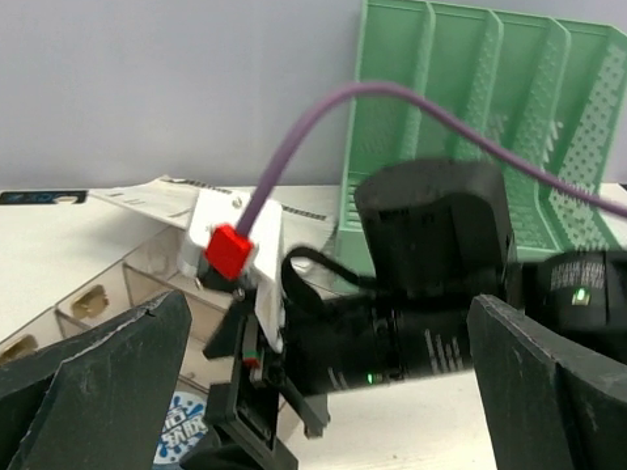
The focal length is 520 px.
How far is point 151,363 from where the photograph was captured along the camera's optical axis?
0.128 metres

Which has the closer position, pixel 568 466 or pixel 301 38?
pixel 568 466

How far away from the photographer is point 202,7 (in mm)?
634

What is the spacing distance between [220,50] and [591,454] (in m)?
0.673

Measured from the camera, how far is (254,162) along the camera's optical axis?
77.2cm

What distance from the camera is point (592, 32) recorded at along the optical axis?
25.17 inches

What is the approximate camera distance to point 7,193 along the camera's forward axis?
0.722 metres

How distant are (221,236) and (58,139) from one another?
0.575 metres

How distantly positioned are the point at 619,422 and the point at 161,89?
0.700 m

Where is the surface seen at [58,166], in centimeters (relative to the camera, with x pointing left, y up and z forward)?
(35.0, 9.3, 72.6)

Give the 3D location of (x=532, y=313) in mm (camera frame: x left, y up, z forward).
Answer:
(-111, -40, 253)

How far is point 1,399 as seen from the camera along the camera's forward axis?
0.248ft

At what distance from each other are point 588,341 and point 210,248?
174 millimetres

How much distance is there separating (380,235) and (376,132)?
0.523m

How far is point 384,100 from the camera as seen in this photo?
0.708 m

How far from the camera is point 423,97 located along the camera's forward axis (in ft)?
2.129

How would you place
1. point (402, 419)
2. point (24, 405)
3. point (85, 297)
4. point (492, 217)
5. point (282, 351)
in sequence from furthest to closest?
1. point (85, 297)
2. point (402, 419)
3. point (282, 351)
4. point (492, 217)
5. point (24, 405)

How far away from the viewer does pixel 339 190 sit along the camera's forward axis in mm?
782

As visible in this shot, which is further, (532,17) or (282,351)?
(532,17)

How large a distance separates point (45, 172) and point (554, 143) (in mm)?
723

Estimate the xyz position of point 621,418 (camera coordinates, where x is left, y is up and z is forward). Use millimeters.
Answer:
(-41, -24, 64)

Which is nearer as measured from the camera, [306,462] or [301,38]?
[306,462]

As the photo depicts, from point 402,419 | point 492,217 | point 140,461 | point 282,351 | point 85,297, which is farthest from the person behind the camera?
point 85,297
